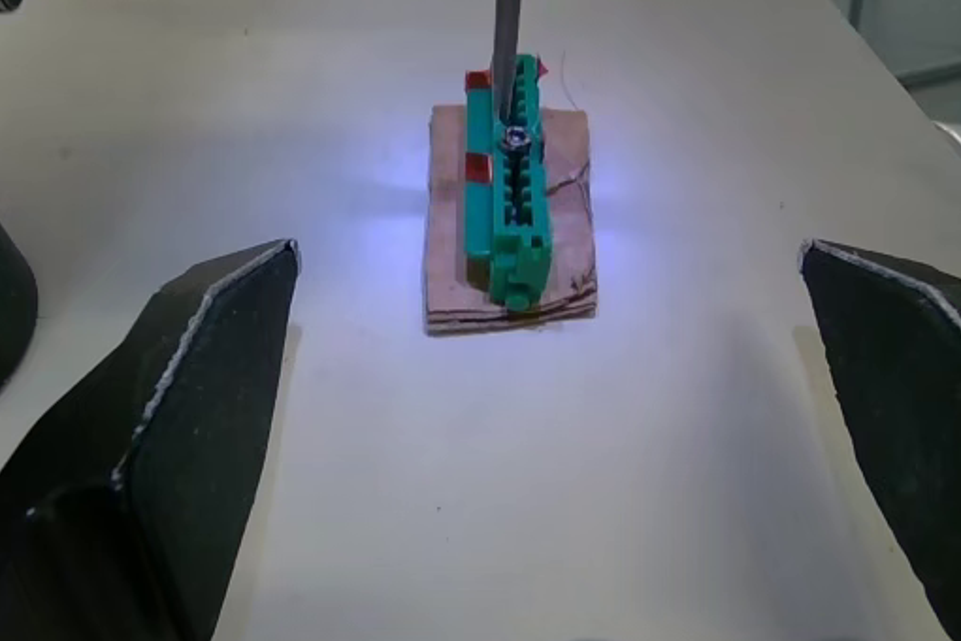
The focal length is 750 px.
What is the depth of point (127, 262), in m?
0.114
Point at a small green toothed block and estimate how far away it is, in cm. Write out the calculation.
Location: (507, 229)
Edges: (466, 182), (545, 182)
Size in the image = 545 - 466 = 79 px
True size ≈ 1.2 cm
Distance = focal length * true size / size in the image = 750 * 1.2 / 79 = 11.4 cm
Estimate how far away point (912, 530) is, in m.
0.076
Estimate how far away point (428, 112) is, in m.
0.139
